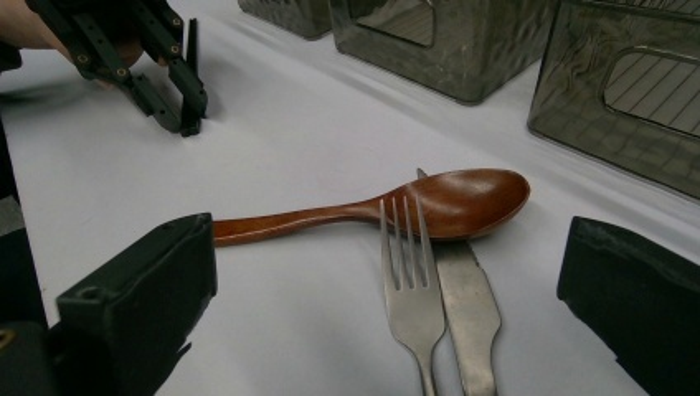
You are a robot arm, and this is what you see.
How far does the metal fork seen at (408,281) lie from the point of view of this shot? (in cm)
15.9 centimeters
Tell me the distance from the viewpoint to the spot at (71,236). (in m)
0.211 meters
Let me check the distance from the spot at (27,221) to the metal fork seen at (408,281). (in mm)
242 millimeters
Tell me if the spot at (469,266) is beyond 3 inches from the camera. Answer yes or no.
Yes
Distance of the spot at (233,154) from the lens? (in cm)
24.2 centimeters
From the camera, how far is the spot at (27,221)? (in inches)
8.9 inches
